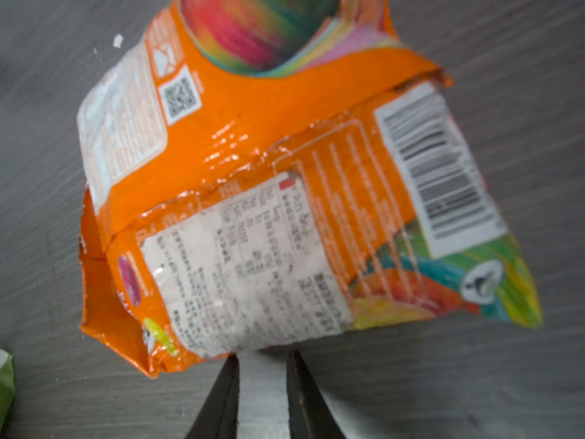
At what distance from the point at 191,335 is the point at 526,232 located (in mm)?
105

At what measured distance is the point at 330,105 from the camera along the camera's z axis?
0.066m

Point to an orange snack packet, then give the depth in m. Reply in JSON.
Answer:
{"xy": [250, 190], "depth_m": 0.071}

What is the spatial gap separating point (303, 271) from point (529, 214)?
0.218 ft

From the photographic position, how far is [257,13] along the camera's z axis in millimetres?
70

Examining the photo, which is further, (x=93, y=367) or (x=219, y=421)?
(x=93, y=367)

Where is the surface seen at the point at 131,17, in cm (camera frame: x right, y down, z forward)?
(-8.7, -10.3, 12.4)

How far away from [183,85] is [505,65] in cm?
9.6

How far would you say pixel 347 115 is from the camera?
0.215 ft

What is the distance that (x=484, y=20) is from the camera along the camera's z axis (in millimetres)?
81

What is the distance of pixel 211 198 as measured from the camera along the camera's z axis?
0.074 meters

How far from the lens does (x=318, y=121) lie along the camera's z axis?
6.7 centimetres

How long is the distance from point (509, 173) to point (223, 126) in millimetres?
85

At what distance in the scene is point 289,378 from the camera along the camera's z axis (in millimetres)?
86

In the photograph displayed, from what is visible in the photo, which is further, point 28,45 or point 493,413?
point 28,45

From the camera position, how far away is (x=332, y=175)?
0.214 feet

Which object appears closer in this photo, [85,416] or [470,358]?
[470,358]

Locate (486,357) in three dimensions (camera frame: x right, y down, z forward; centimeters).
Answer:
(5.8, 3.9, 8.1)
